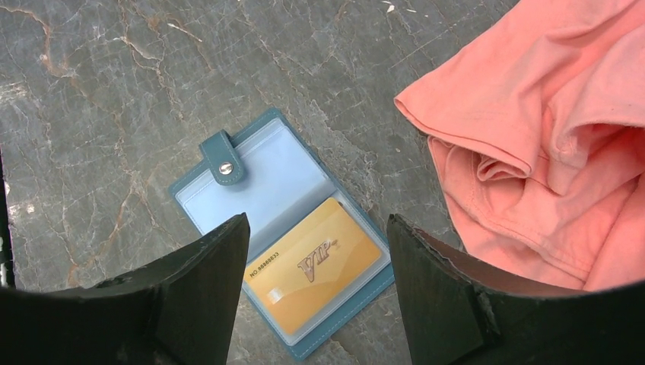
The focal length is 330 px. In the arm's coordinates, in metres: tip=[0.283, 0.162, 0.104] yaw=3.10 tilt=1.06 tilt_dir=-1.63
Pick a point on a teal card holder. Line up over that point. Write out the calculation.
Teal card holder: pixel (261, 176)
Going straight down, the gripper lands at: (315, 228)
Gap right in the image ≈ -0.039 m
Gap up in the image ≈ 0.037 m
Image right, in the arm's axes = (cos(yaw), sin(yaw)) = (cos(3.10), sin(3.10)) = (-0.999, 0.042)
Image up, in the arm's axes = (-sin(yaw), cos(yaw)) = (-0.042, -0.999)
Move = gap right × image right + gap up × image up = -0.039 × (-0.999, 0.042) + 0.037 × (-0.042, -0.999) = (0.037, -0.039) m
New position = tip + move = (0.283, 0.162) + (0.037, -0.039) = (0.320, 0.123) m
Length of the move = √(0.037² + (-0.039)²) = 0.054 m
Lined up before moving (within 0.02 m)? 0.054 ≥ 0.02, so no
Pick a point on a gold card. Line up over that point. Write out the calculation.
Gold card: pixel (325, 251)
Going straight down, the gripper lands at: (315, 228)
Gap right in the image ≈ 0.008 m
Gap up in the image ≈ -0.016 m
Image right, in the arm's axes = (cos(yaw), sin(yaw)) = (cos(3.10), sin(3.10)) = (-0.999, 0.042)
Image up, in the arm's axes = (-sin(yaw), cos(yaw)) = (-0.042, -0.999)
Move = gap right × image right + gap up × image up = 0.008 × (-0.999, 0.042) + (-0.016) × (-0.042, -0.999) = (-0.007, 0.016) m
New position = tip + move = (0.283, 0.162) + (-0.007, 0.016) = (0.276, 0.178) m
Length of the move = √((-0.007)² + 0.016²) = 0.017 m
Lined up before moving (within 0.02 m)? 0.017 < 0.02, so yes
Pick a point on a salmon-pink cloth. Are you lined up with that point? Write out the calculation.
Salmon-pink cloth: pixel (527, 109)
Going straight down, the gripper lands at: (315, 228)
Gap right in the image ≈ 0.141 m
Gap up in the image ≈ 0.077 m
Image right, in the arm's axes = (cos(yaw), sin(yaw)) = (cos(3.10), sin(3.10)) = (-0.999, 0.042)
Image up, in the arm's axes = (-sin(yaw), cos(yaw)) = (-0.042, -0.999)
Move = gap right × image right + gap up × image up = 0.141 × (-0.999, 0.042) + 0.077 × (-0.042, -0.999) = (-0.144, -0.071) m
New position = tip + move = (0.283, 0.162) + (-0.144, -0.071) = (0.139, 0.091) m
Length of the move = √((-0.144)² + (-0.071)²) = 0.161 m
Lined up (within 0.02 m)? 0.161 ≥ 0.02, so no
